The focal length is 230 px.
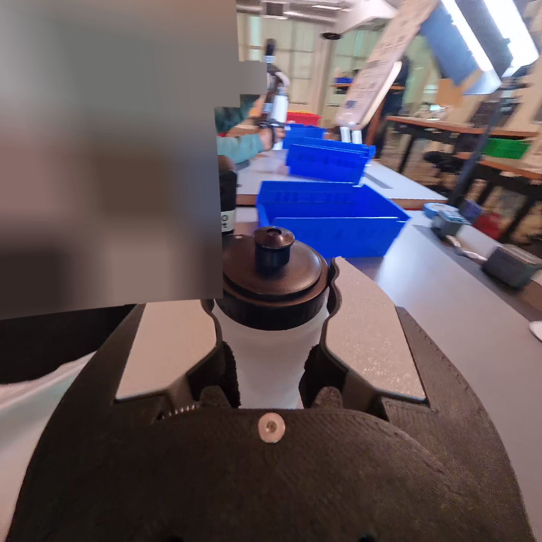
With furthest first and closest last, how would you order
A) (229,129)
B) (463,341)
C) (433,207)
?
(229,129) > (433,207) > (463,341)

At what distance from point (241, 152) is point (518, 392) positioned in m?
0.889

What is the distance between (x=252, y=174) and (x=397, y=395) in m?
0.861

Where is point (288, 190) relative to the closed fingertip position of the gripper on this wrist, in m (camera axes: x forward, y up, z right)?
(0.441, 0.198, 0.048)

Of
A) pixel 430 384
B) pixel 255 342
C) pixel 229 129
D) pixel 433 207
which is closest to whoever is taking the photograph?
pixel 430 384

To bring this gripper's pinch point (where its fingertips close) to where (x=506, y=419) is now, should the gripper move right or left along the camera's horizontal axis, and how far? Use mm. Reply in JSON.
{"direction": "right", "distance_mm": 274}

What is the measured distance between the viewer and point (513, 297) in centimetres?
43.5

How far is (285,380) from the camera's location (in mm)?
283

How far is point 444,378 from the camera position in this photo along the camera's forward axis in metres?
0.065

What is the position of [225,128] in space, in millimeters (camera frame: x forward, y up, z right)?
(838, 527, -168)

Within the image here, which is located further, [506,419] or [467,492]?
[506,419]

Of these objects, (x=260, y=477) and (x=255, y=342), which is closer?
(x=260, y=477)

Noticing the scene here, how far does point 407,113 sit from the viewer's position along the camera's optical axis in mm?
4646

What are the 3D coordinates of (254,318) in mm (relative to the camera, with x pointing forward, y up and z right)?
(113, -24, -8)

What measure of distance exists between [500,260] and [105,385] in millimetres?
656

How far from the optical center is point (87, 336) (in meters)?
0.169

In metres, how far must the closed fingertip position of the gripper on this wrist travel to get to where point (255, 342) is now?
0.210

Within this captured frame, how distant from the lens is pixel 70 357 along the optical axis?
16.3cm

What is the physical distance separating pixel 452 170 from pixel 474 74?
1.536 meters

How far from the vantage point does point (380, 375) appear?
2.57 inches

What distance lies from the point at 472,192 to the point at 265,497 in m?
3.605

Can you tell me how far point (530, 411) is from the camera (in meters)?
0.273

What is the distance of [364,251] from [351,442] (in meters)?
0.498

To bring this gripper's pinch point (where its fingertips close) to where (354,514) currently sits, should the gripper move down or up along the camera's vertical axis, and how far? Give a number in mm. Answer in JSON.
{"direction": "down", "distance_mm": 50}

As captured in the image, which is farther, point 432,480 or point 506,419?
point 506,419

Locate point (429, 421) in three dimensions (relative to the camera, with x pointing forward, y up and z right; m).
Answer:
(0.055, -0.037, 0.038)

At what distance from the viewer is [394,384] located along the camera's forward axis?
0.207 ft
